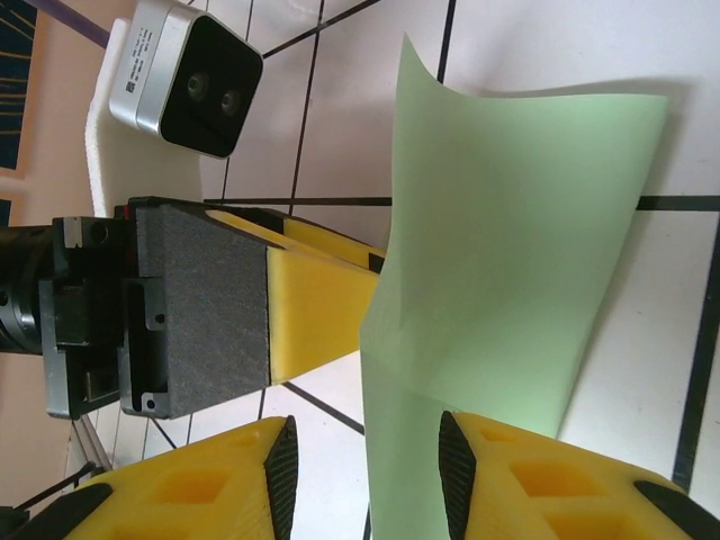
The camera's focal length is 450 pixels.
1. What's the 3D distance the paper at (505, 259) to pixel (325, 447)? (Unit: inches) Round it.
~5 inches.
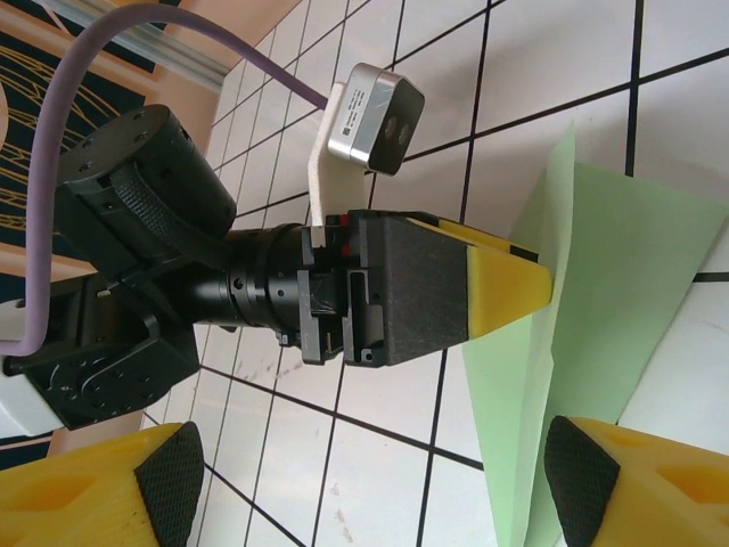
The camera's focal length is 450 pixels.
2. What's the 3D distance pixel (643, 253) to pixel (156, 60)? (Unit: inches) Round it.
~33 inches.
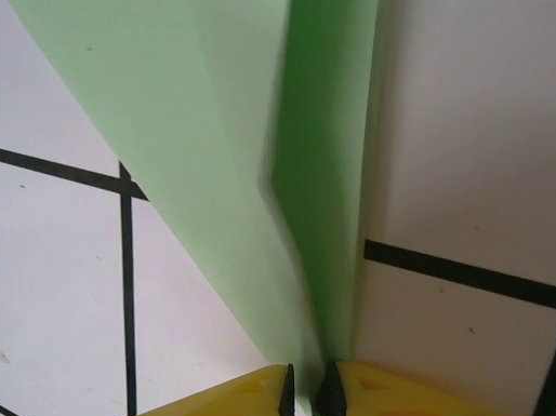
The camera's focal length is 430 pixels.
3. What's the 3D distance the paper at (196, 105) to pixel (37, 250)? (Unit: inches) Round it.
~3 inches.
